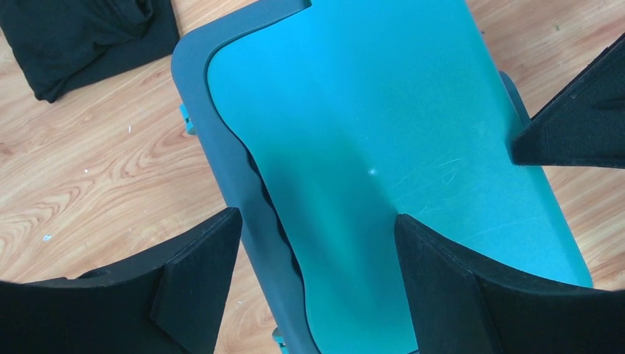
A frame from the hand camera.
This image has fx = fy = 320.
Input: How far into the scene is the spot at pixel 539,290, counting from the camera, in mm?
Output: The depth is 63mm.
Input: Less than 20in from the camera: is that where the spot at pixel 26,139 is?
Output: yes
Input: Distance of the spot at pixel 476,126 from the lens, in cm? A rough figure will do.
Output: It's roughly 15cm from the lens.
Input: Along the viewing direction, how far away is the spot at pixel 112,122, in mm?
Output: The depth is 328mm.
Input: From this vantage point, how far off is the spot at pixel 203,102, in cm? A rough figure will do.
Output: 16cm, roughly.
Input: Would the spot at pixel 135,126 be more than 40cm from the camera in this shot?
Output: no
